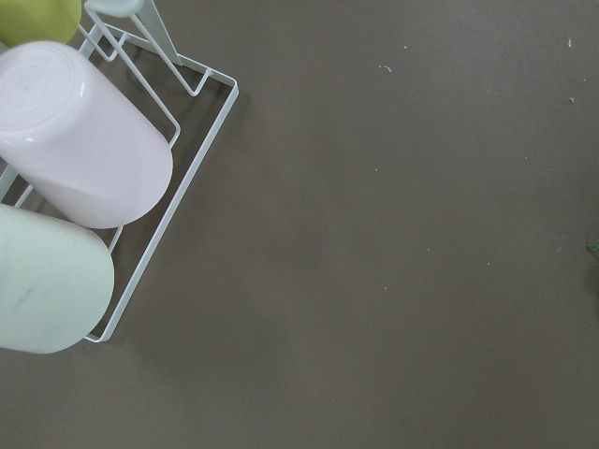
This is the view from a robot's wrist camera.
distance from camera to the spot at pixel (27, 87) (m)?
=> 0.188 m
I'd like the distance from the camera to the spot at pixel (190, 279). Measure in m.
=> 0.332 m
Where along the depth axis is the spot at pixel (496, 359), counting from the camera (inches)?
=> 12.9 in
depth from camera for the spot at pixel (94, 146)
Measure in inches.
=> 8.0 in
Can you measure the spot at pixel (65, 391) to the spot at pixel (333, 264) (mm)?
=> 217 mm
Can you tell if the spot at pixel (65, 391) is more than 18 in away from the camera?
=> no
